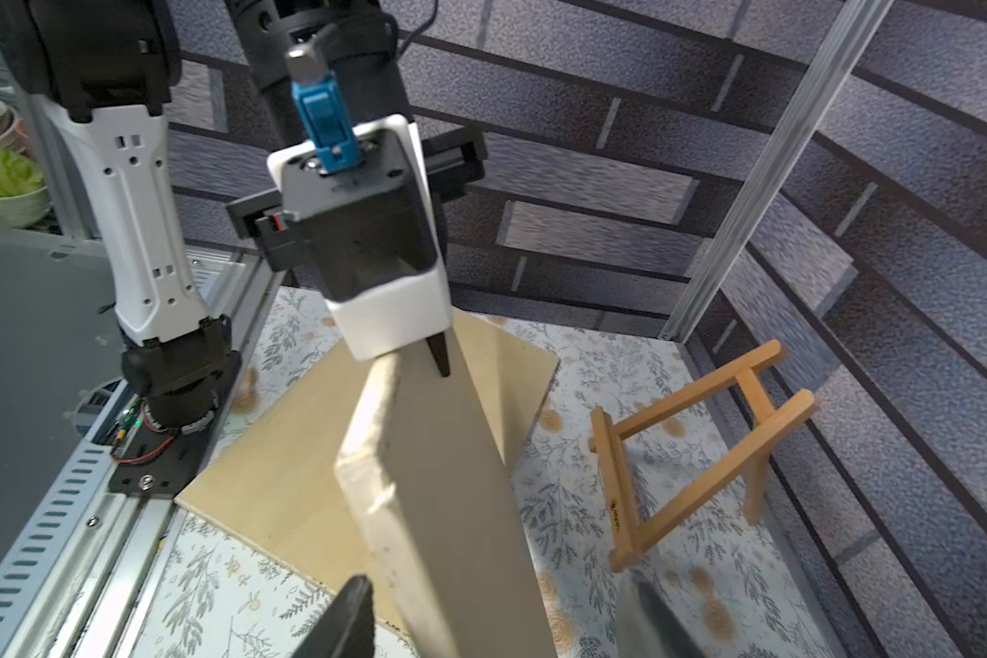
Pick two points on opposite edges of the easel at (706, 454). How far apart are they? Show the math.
Actual size ~ 23.0 cm
Edge pixels: (605, 493), (811, 414)
Size in pixels = sqrt((811 - 605)**2 + (493 - 414)**2) = 221 px
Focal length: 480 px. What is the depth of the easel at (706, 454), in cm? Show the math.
Depth = focal length * actual size / size in pixels = 480 * 23.0 / 221 = 50.0 cm
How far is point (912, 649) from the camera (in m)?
0.511
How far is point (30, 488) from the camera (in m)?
0.465
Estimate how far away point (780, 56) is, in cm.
67.1
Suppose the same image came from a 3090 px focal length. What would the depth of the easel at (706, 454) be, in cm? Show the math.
Depth = focal length * actual size / size in pixels = 3090 * 23.0 / 221 = 321.6 cm
